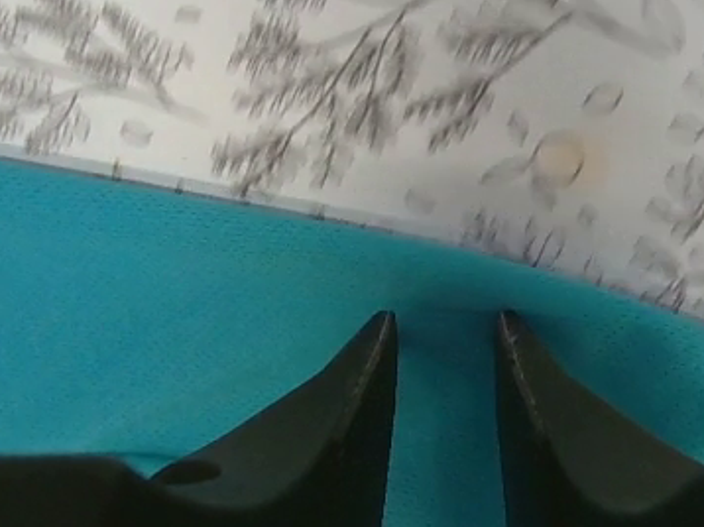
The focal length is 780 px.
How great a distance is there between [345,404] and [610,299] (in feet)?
0.220

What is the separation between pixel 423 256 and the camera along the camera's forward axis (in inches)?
5.94

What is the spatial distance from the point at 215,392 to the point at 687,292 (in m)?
0.099

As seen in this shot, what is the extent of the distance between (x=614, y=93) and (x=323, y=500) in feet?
0.310

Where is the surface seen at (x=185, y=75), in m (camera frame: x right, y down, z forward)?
(-0.033, -0.038, 0.158)

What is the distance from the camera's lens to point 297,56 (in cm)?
15.0

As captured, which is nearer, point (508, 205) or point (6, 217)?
point (508, 205)

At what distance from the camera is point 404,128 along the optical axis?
5.80 inches

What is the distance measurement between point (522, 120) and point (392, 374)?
2.05 inches

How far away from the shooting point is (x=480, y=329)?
0.152 metres

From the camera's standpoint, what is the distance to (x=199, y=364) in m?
0.170

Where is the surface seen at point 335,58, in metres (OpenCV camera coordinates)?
(-0.003, -0.039, 0.148)

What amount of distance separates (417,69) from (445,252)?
3.5cm

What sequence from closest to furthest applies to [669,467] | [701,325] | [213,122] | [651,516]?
[651,516] → [669,467] → [701,325] → [213,122]

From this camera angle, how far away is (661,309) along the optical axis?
14.0 cm

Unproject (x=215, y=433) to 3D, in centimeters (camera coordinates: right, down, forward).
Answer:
(-2.9, 3.7, 17.5)

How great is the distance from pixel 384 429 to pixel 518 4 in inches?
3.06

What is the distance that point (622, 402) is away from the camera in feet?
0.478

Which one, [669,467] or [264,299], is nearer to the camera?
[669,467]

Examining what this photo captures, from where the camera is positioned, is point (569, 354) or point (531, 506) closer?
point (531, 506)

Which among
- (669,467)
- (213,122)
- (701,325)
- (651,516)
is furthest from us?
(213,122)

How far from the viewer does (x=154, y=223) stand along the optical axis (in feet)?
0.544

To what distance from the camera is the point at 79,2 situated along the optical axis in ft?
0.529
